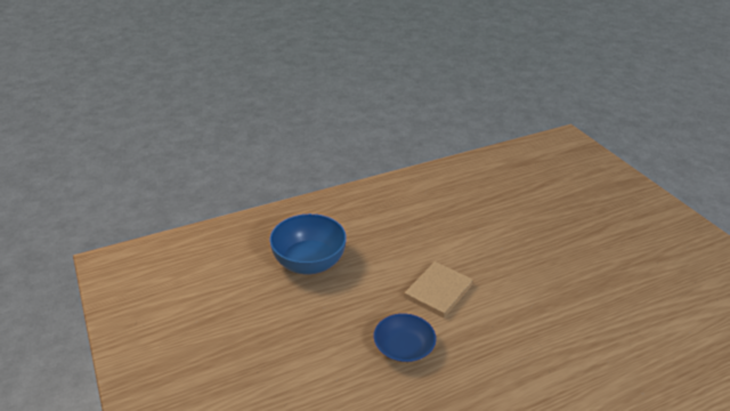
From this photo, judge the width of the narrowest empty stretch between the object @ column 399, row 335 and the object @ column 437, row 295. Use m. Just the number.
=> 0.036
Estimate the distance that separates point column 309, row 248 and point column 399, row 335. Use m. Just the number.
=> 0.227
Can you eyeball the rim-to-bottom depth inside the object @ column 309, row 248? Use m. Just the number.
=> 0.040
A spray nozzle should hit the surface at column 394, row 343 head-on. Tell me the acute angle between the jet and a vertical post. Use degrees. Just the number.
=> 1
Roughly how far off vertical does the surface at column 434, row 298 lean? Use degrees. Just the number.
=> 90
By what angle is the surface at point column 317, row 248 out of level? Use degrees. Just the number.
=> 1
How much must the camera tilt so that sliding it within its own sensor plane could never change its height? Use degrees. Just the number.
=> 53
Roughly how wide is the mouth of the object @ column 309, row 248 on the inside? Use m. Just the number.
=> 0.114
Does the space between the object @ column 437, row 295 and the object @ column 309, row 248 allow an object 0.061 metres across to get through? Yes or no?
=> yes
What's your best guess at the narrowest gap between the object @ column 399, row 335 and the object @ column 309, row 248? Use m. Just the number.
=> 0.127
